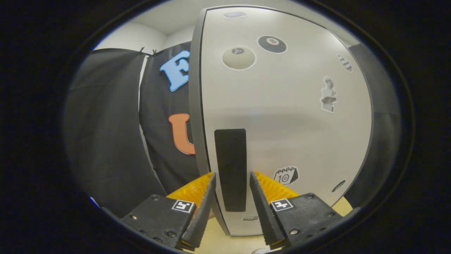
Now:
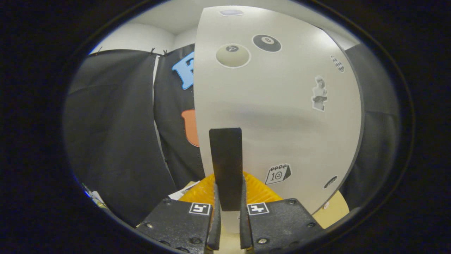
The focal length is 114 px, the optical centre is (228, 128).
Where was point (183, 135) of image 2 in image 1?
[171, 141]
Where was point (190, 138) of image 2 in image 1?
[178, 144]
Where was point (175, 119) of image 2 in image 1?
[162, 123]
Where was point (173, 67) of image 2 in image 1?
[161, 68]
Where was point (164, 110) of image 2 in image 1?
[150, 114]
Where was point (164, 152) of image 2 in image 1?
[151, 159]
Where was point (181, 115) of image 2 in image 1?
[168, 119]
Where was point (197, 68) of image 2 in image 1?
moved
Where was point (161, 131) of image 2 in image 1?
[147, 136]
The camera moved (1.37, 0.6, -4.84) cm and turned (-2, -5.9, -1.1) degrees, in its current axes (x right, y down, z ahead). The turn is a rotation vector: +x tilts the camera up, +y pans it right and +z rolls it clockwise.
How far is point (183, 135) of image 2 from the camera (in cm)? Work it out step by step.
Same point in image 1: (171, 141)
Lens distortion: too large to triangulate
Depth ≈ 62.2 cm
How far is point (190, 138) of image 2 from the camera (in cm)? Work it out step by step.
Same point in image 1: (178, 144)
Lens distortion: too large to triangulate
Depth ≈ 59.9 cm
